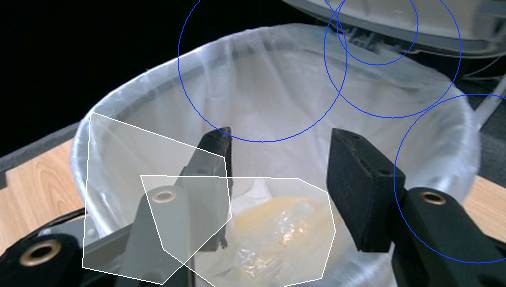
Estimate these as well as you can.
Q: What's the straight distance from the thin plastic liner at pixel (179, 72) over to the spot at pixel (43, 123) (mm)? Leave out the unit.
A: 880
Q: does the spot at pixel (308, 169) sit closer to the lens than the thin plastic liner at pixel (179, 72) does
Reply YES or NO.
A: NO
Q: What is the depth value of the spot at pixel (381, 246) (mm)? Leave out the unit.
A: 79
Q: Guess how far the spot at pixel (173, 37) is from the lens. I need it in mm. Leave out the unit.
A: 1036
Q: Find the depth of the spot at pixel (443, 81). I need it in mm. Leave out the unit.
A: 160
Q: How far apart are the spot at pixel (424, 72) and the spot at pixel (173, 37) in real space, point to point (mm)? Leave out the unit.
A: 1020
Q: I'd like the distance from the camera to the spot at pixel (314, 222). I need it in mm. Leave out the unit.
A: 302
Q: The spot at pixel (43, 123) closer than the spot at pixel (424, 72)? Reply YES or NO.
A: NO
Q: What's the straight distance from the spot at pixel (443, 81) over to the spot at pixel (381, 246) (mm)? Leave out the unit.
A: 129
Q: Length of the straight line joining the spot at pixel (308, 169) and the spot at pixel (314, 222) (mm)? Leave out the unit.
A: 57
